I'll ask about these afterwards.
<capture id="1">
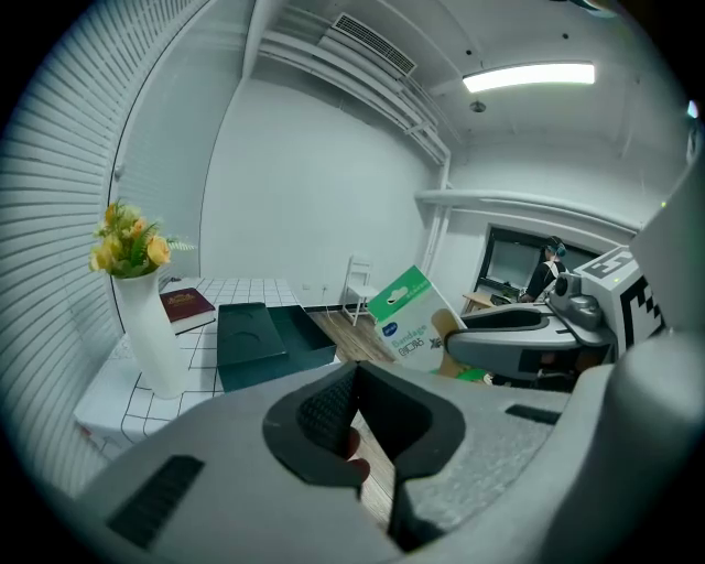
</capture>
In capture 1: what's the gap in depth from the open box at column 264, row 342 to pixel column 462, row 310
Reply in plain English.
From the camera, pixel column 462, row 310 is more distant than the open box at column 264, row 342 by 2.12 meters.

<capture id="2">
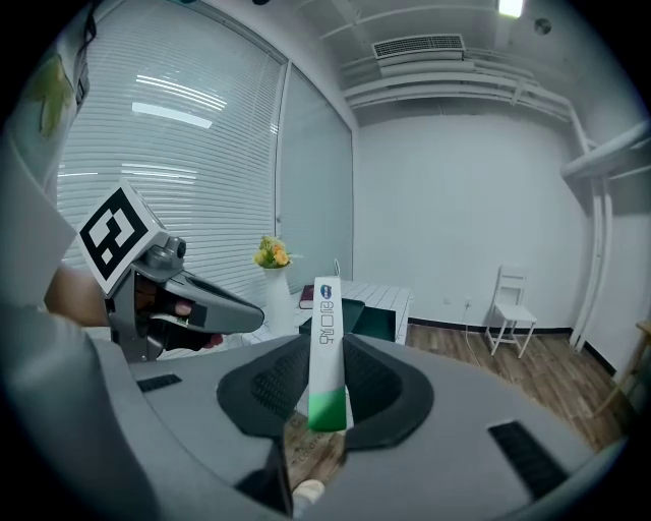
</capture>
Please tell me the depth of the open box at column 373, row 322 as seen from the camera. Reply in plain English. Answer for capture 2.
Looking through the camera, the open box at column 373, row 322 is about 0.56 meters away.

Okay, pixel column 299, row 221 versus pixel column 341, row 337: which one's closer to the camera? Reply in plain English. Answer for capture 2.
Between pixel column 299, row 221 and pixel column 341, row 337, the one closer to the camera is pixel column 341, row 337.

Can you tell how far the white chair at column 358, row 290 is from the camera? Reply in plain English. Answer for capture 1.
In camera coordinates, the white chair at column 358, row 290 has a depth of 2.22 meters.

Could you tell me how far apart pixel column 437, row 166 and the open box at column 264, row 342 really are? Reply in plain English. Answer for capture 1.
The distance from pixel column 437, row 166 to the open box at column 264, row 342 is 3.56 meters.

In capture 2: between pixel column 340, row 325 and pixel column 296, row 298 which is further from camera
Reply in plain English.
Given pixel column 340, row 325 and pixel column 296, row 298, the farther one from the lens is pixel column 296, row 298.

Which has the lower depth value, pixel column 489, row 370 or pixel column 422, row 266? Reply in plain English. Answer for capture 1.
Looking at pixel column 489, row 370 and pixel column 422, row 266, the camera sits closer to pixel column 489, row 370.

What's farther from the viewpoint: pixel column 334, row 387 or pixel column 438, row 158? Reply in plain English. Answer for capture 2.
Ranking pixel column 334, row 387 and pixel column 438, row 158 by depth, the farther comes out as pixel column 438, row 158.

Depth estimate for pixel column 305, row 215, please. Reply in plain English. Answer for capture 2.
The distance between the camera and pixel column 305, row 215 comes out to 1.00 meters.

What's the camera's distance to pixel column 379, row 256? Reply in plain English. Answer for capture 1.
Pixel column 379, row 256 has a depth from the camera of 2.48 meters.

